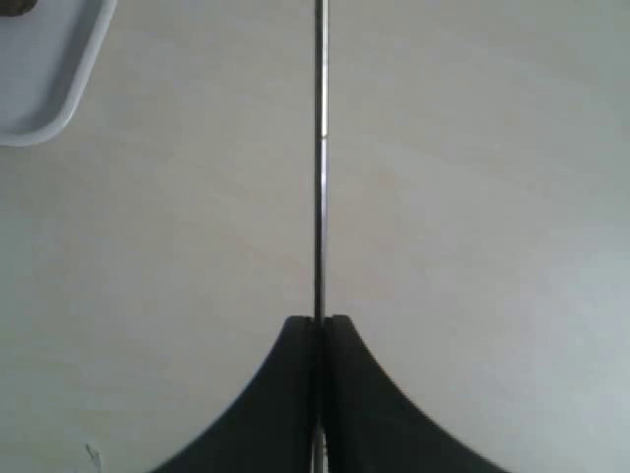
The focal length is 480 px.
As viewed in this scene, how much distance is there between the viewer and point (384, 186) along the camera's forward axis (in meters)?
0.309

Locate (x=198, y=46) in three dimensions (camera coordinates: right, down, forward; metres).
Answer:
(-0.069, -0.102, 0.292)

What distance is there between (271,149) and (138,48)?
95 millimetres

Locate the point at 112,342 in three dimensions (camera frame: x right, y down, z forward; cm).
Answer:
(-11.1, 6.9, 27.0)

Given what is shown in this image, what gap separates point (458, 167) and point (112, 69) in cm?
22.0

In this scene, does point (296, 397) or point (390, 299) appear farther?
point (390, 299)

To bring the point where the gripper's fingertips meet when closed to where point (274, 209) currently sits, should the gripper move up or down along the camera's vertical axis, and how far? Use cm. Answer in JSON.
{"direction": "up", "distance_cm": 3.8}

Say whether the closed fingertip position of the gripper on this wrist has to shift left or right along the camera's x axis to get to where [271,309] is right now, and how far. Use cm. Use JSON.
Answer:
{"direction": "left", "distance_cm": 2.7}

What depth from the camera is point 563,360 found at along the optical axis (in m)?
0.323

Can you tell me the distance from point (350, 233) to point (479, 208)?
9.0 centimetres

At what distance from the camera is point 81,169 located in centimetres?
27.4

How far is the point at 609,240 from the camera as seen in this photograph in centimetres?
33.8

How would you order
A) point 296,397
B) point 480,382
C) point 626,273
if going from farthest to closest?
point 626,273 → point 480,382 → point 296,397

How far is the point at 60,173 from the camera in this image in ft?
0.890

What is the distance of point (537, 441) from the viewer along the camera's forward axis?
31.5 cm

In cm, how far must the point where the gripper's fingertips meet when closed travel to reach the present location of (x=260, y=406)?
4.4

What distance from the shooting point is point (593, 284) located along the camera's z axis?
33.2 centimetres

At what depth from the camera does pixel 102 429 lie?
266 mm

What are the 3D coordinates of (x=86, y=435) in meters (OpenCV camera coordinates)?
(-0.123, 0.117, 0.264)

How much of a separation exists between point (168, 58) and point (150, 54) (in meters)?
0.011

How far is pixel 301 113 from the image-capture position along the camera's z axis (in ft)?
0.989

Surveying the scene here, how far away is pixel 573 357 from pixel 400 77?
0.713ft

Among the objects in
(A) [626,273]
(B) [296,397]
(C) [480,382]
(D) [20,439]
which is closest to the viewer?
(B) [296,397]

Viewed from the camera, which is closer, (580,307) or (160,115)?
(160,115)

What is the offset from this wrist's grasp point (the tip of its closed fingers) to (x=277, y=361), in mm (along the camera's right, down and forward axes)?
(-9, -6, -27)

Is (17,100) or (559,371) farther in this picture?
(559,371)

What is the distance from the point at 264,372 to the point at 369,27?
0.903 feet
